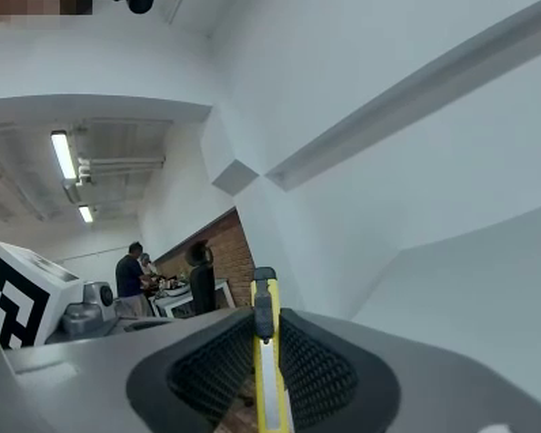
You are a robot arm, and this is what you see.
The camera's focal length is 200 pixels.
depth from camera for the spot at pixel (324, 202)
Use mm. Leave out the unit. 1218
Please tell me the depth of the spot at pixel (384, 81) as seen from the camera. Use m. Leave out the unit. 0.711
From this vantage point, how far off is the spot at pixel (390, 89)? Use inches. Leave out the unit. 28.0
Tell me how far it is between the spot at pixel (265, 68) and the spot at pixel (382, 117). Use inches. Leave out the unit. 32.1
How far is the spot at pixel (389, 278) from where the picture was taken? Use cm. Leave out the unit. 68.3
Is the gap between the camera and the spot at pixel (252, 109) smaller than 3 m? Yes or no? yes
